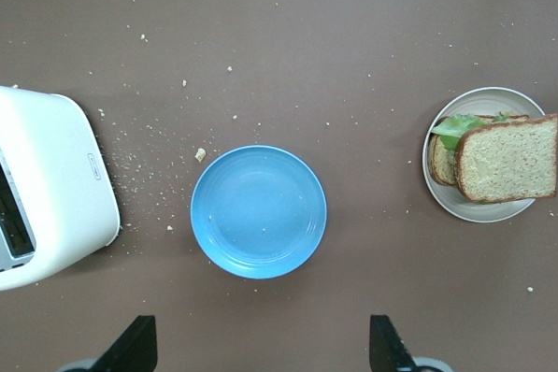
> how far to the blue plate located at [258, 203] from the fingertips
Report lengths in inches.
About 15 inches from the blue plate located at [258, 203].
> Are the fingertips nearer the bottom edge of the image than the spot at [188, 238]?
Yes.
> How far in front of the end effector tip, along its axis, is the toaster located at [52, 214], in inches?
9 inches in the pointing direction.
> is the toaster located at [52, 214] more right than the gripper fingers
No.
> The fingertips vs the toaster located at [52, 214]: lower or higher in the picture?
The fingertips are lower in the picture.
